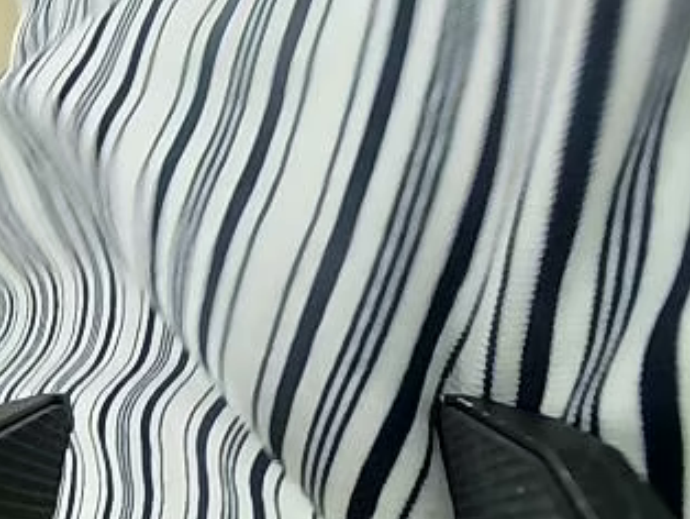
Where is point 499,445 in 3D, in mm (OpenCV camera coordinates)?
(18, 22, 78)

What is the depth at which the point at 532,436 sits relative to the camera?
0.244 ft

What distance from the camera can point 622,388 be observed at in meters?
0.082

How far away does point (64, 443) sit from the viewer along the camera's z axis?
0.086 meters

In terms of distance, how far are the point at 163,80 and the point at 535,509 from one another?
4.30 inches

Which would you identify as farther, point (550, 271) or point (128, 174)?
point (128, 174)

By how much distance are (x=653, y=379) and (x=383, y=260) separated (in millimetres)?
39

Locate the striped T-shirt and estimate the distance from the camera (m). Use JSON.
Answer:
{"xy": [488, 104], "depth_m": 0.095}

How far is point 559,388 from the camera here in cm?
8.8

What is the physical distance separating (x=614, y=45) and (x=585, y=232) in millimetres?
21

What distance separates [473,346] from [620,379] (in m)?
0.019

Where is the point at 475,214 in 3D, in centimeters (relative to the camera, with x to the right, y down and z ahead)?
(1.8, -0.6, 9.6)

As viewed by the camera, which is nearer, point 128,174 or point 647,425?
point 647,425

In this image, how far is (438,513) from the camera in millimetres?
93

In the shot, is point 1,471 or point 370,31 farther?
point 370,31

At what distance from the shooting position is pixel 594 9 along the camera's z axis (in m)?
0.089

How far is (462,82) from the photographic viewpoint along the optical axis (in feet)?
0.318

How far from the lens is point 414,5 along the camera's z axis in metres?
0.102
